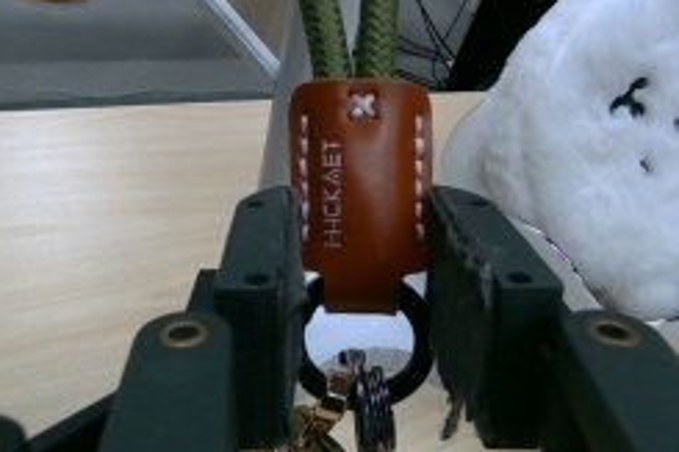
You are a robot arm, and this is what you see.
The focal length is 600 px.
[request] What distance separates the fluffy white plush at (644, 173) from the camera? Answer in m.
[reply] 0.247 m from the camera.
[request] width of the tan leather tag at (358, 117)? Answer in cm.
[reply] 1.8 cm
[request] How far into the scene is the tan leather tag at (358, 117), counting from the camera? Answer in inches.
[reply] About 3.3 in from the camera.
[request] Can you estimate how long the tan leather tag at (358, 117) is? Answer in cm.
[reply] 3.3 cm or so.
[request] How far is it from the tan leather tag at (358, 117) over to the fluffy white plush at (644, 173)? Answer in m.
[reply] It's about 0.209 m.
